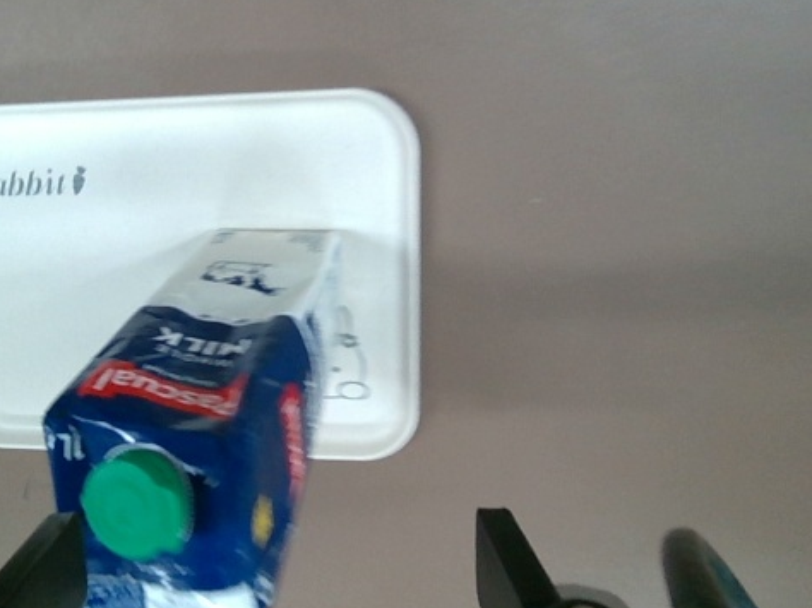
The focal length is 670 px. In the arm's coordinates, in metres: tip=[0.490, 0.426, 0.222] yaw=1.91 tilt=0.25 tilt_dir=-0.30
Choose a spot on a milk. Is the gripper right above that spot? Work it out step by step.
Milk: pixel (203, 434)
Where the gripper would land: (361, 263)
Offset right in the picture ≈ -0.028 m
Offset up in the picture ≈ 0.007 m, after correcting for the viewing angle (in raw pixels, the point is below the landing spot)
Picture right, in the arm's axes = (cos(yaw), sin(yaw)) = (cos(1.91), sin(1.91)) = (-0.333, 0.943)
Picture up, in the arm's axes = (-sin(yaw), cos(yaw)) = (-0.943, -0.333)
Move = offset right × picture right + offset up × picture up = -0.028 × (-0.333, 0.943) + 0.007 × (-0.943, -0.333) = (0.003, -0.029) m
New position = tip + move = (0.490, 0.426) + (0.003, -0.029) = (0.493, 0.397) m
Distance to move = √(0.003² + (-0.029)²) = 0.029 m
Lined up (within 0.02 m)? 0.029 ≥ 0.02, so no
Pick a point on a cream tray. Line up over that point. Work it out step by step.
Cream tray: pixel (117, 209)
Where the gripper would land: (361, 263)
Offset right in the picture ≈ -0.140 m
Offset up in the picture ≈ 0.029 m
Picture right, in the arm's axes = (cos(yaw), sin(yaw)) = (cos(1.91), sin(1.91)) = (-0.333, 0.943)
Picture up, in the arm's axes = (-sin(yaw), cos(yaw)) = (-0.943, -0.333)
Move = offset right × picture right + offset up × picture up = -0.140 × (-0.333, 0.943) + 0.029 × (-0.943, -0.333) = (0.019, -0.142) m
New position = tip + move = (0.490, 0.426) + (0.019, -0.142) = (0.509, 0.284) m
Distance to move = √(0.019² + (-0.142)²) = 0.143 m
Lined up before moving (within 0.02 m)? 0.143 ≥ 0.02, so no
